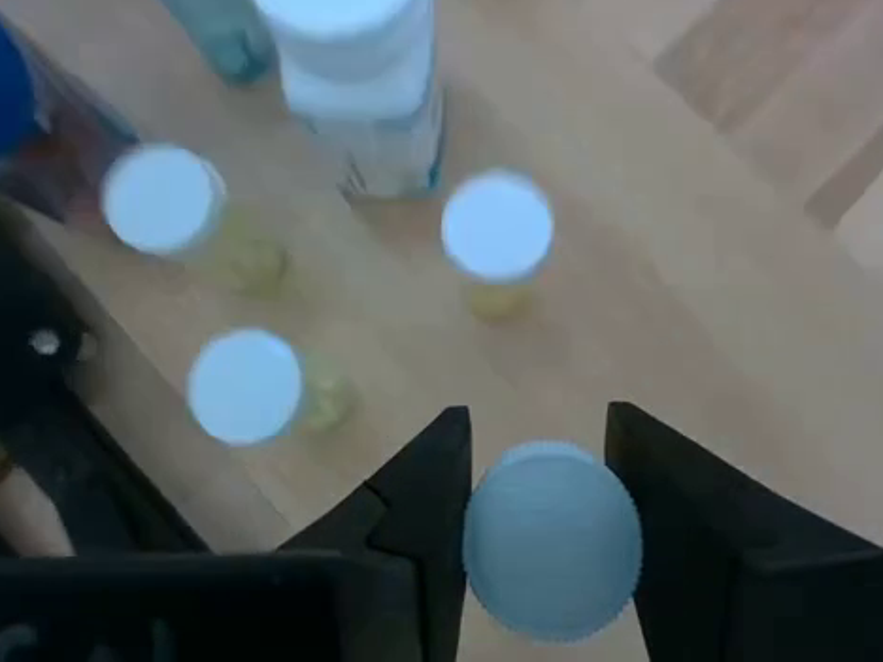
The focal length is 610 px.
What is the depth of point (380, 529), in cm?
6.4
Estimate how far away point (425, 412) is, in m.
0.198
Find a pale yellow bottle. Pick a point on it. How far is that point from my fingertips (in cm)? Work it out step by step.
Where the fingertips would meet: at (534, 435), depth ≈ 11.0 cm
Pale yellow bottle: at (176, 219), depth ≈ 14.4 cm
Ahead = object depth - fingertip depth = 14.4 - 11.0 = 3.4 cm
Right of the fingertips ≈ -8.1 cm
Down from the fingertips ≈ -4.5 cm
Straight-line distance = sqrt(ahead^2 + right^2 + down^2) = sqrt(3.4^2 + (-8.1)^2 + (-4.5)^2) = 9.9 cm
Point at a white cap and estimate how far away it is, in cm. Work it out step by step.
Pixel: (248, 376)
Edge pixels: (187, 386), (302, 386)
Size in pixels = 302 - 187 = 115 px
True size ≈ 2.6 cm
Distance from the camera = focal length * true size / size in pixels = 610 * 2.6 / 115 = 13.8 cm
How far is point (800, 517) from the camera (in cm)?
6.6
